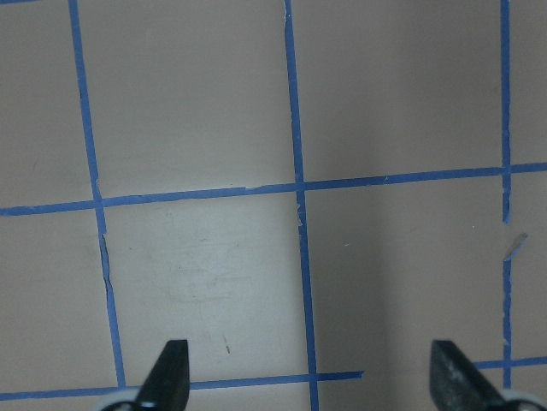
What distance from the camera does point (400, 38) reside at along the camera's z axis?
1.450 feet

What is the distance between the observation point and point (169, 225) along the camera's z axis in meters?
0.472

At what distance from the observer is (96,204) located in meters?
0.470

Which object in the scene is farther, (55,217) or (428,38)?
(55,217)

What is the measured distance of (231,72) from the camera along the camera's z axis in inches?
17.67

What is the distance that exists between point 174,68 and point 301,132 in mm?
161

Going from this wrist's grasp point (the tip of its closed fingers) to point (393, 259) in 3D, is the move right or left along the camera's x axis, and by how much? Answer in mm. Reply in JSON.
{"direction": "right", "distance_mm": 127}

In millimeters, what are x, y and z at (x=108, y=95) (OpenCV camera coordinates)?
(-194, -125, 454)

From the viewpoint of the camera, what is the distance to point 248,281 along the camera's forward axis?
0.479m

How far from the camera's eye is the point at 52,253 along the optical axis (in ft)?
1.566

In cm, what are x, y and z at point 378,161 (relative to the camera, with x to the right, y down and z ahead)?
(11.7, -5.0, 45.9)

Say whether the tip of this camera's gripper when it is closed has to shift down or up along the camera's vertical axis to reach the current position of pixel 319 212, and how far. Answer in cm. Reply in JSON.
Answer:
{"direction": "up", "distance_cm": 4.9}

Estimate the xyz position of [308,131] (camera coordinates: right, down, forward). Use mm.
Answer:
(36, -85, 456)

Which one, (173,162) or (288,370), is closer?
(173,162)

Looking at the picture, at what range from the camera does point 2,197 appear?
470 millimetres

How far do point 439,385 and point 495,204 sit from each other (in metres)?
0.388

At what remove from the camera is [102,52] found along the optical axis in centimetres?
44.8

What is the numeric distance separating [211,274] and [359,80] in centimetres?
28.5

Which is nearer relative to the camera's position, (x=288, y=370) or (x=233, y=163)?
(x=233, y=163)

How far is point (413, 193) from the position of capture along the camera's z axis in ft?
1.520

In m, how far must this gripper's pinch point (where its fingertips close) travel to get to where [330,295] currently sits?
0.328

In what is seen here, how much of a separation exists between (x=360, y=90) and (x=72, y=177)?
35.0cm

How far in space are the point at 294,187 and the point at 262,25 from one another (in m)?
0.185

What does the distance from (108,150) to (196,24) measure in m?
0.175

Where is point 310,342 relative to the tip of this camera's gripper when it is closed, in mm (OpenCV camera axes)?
(29, 111, 327)
